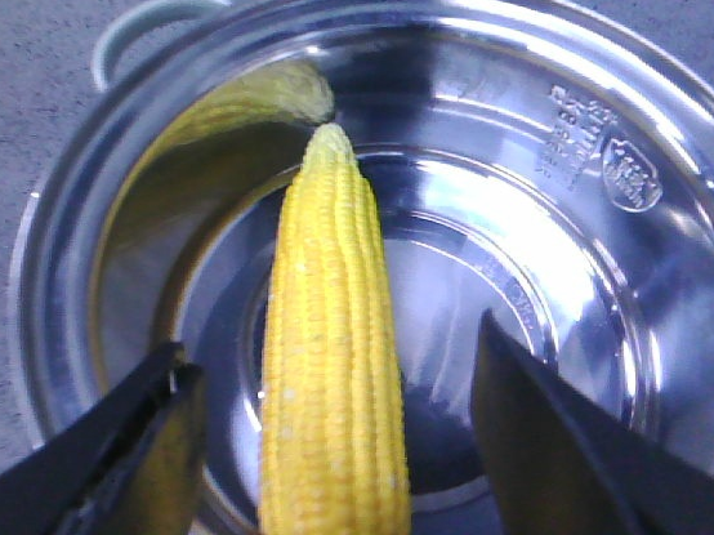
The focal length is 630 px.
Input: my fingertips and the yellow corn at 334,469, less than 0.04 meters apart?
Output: Nope.
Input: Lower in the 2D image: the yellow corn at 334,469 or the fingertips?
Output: The yellow corn at 334,469.
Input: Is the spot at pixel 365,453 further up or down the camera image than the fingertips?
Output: Down.
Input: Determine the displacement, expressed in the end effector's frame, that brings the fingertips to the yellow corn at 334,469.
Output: Right 0.001 meters, then down 0.069 meters, then forward 0.054 meters.
